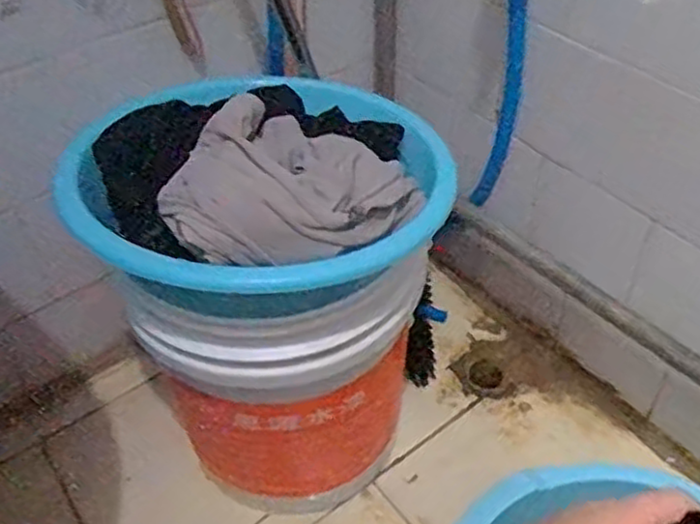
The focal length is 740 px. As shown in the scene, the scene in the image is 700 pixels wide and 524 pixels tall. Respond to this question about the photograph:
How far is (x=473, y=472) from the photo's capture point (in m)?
0.921

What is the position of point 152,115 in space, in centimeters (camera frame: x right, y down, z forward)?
(-18.3, -13.6, 68.7)

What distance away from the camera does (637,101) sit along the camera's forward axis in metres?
0.764

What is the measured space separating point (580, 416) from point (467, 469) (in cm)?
16.3

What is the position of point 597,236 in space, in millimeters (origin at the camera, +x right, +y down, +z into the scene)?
(292, -30, 871)

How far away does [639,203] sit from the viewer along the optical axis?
80.8 cm

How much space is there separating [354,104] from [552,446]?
0.491 m

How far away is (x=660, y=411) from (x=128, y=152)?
67.8cm

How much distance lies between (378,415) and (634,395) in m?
0.320

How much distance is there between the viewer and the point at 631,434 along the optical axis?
92.6cm

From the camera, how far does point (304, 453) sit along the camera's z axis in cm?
87.3

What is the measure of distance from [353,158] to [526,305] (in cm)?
45.9

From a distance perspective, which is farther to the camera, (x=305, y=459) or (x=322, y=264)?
(x=305, y=459)

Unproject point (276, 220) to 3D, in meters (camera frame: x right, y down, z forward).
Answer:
(-0.053, -0.029, 0.529)

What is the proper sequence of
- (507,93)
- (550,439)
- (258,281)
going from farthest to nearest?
(550,439) → (507,93) → (258,281)

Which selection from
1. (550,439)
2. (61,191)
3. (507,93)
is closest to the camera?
(61,191)

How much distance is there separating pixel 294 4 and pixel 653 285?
1.668ft

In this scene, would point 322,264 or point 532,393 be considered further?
point 532,393

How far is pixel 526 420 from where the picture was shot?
0.958 meters

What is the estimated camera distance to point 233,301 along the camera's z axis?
56.2 centimetres

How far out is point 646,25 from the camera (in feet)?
2.324

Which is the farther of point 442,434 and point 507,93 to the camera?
point 442,434

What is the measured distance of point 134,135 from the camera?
697 millimetres
